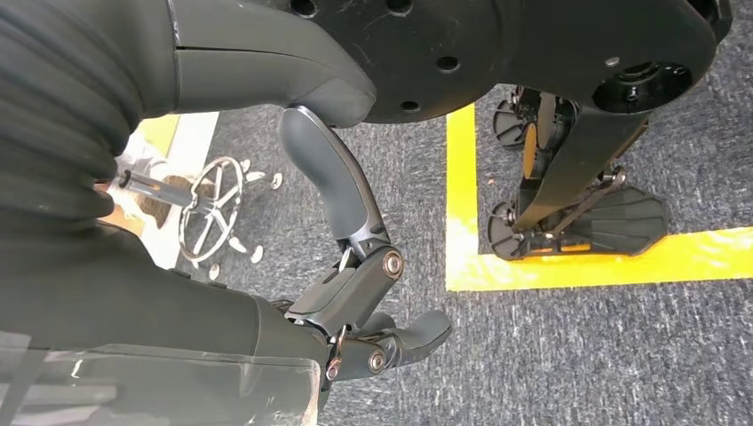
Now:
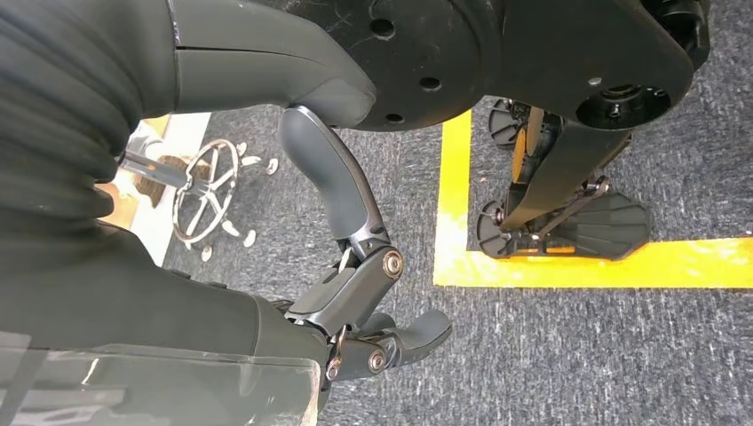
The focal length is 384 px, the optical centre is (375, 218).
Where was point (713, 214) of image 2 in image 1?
[732, 203]
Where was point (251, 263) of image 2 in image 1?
[259, 279]
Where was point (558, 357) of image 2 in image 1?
[580, 358]
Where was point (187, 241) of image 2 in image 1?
[194, 260]
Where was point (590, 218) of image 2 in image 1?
[604, 214]
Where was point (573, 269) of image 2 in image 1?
[589, 267]
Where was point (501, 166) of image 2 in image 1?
[508, 167]
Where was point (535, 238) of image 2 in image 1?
[548, 237]
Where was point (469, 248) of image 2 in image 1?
[481, 252]
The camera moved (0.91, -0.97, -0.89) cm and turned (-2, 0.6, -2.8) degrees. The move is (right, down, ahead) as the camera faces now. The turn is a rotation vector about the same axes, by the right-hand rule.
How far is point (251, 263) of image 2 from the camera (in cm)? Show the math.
In image 1: (259, 279)
Lens distortion: small
With the camera's turn undone = (259, 279) rotated by (2, -0.6, 2.8) degrees = (253, 260)
Parallax in y = 260 - 263 = -3 px, too small to triangulate
Depth by eye: about 111.2 cm
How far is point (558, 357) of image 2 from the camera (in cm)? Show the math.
In image 1: (580, 358)
Lens distortion: small
With the camera's turn undone = (580, 358) rotated by (2, -0.6, 2.8) degrees = (566, 352)
Parallax in x = 566 - 558 = 8 px, too small to triangulate
Depth by eye: about 58.3 cm
